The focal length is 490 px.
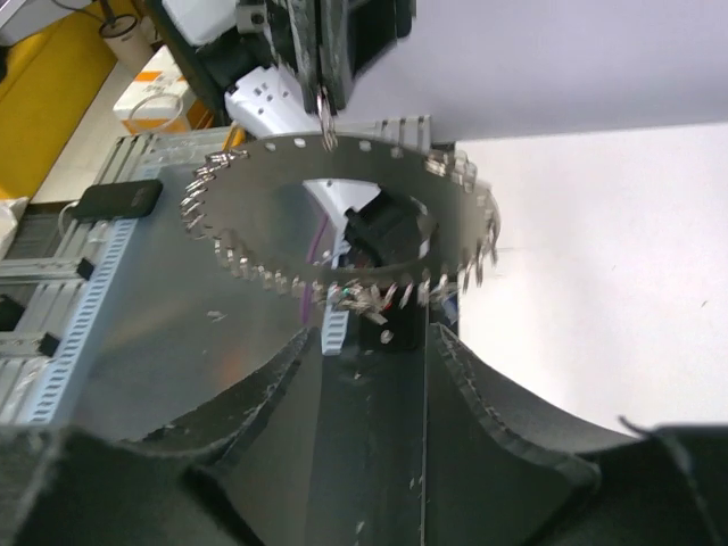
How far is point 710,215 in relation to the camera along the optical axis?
0.597 meters

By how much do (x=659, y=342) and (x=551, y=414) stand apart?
1.737 ft

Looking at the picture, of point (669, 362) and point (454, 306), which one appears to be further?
point (454, 306)

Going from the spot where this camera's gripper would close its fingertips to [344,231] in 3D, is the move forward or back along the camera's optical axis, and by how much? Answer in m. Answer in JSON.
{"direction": "forward", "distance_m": 0.398}

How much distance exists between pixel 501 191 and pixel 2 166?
7.235ft

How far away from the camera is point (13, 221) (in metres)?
2.090

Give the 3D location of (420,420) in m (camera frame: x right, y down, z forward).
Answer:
(0.061, 0.159, 0.525)

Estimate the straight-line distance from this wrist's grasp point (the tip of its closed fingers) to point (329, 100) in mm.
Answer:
77

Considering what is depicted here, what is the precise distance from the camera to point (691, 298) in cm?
54.2

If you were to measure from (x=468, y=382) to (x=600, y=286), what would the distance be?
54.3 centimetres

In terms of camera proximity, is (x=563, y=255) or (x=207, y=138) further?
(x=207, y=138)

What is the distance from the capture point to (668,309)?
540mm

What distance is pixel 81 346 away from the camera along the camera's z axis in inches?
26.56

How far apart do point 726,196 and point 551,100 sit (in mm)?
277

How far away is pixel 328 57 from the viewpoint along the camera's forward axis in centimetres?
15.6

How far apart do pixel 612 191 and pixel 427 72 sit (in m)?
0.320

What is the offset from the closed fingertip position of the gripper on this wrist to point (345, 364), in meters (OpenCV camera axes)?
(-0.025, 0.089, 0.428)

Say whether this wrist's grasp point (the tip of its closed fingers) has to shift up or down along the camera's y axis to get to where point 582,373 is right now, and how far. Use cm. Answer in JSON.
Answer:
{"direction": "down", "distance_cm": 9.0}

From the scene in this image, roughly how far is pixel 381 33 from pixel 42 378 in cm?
67.1

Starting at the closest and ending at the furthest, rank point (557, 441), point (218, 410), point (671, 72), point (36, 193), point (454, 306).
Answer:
point (557, 441) < point (218, 410) < point (454, 306) < point (671, 72) < point (36, 193)

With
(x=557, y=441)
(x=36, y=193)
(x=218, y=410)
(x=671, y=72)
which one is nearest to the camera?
(x=557, y=441)

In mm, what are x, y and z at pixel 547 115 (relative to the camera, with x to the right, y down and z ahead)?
(291, -249, 768)

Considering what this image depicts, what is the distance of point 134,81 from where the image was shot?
1308 millimetres

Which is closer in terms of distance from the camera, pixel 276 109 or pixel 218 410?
pixel 218 410

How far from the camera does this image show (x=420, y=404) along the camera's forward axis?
1.754 ft

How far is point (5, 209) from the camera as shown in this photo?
83.46 inches

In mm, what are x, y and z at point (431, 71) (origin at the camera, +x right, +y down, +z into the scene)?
(102, -303, 734)
